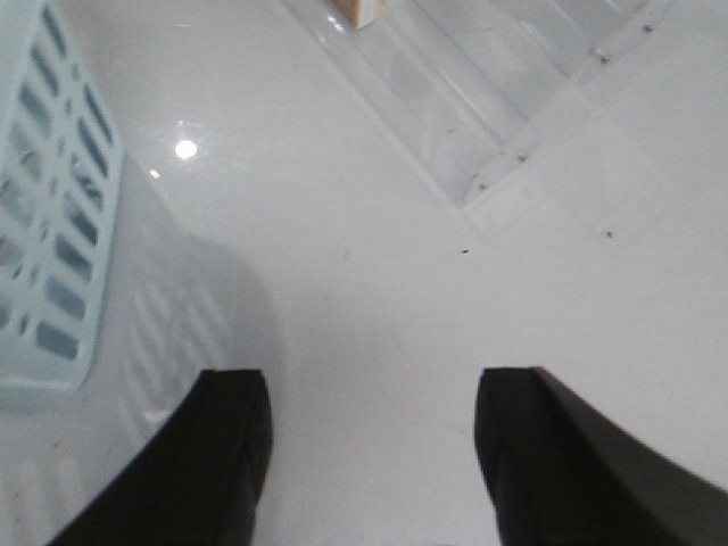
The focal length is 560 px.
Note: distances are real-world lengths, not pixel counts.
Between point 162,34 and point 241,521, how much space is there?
0.36 meters

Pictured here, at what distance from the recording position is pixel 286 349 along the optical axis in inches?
12.37

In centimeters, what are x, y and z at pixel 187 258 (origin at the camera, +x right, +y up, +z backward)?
(-10.1, 0.1, -32.8)

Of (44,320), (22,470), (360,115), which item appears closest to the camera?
(44,320)

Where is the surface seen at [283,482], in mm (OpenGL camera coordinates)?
(-40, -116, -293)

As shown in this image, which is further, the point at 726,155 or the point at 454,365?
the point at 726,155

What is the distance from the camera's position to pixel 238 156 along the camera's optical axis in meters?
0.35

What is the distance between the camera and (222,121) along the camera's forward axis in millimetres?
358

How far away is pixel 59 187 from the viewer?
0.24 metres

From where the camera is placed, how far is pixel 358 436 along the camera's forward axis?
301 millimetres

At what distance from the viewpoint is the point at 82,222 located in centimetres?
27.9

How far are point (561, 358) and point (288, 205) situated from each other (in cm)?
18.2

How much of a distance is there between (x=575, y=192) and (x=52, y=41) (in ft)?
0.95

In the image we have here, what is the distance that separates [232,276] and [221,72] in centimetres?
14.1

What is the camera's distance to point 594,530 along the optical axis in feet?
0.24

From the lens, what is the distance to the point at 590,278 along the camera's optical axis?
1.094 ft

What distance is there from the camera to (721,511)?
0.226 feet

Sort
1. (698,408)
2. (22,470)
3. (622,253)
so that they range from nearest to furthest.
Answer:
(22,470) < (698,408) < (622,253)

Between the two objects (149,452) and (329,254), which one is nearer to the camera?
(149,452)

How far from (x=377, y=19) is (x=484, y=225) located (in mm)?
164

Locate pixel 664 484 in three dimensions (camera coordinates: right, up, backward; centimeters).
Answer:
(4.0, -2.9, -7.4)

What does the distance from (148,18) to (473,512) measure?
367 millimetres

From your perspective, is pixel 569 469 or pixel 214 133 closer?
pixel 569 469
